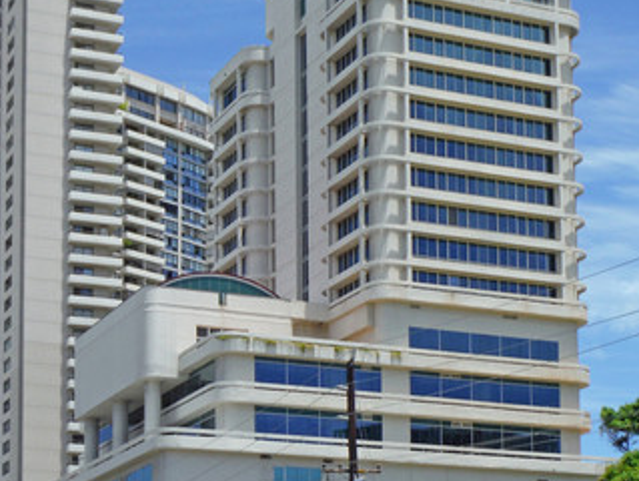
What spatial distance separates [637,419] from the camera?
52315 mm

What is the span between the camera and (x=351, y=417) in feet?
185

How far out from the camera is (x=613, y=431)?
53.1 metres

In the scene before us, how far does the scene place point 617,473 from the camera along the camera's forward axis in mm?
48473
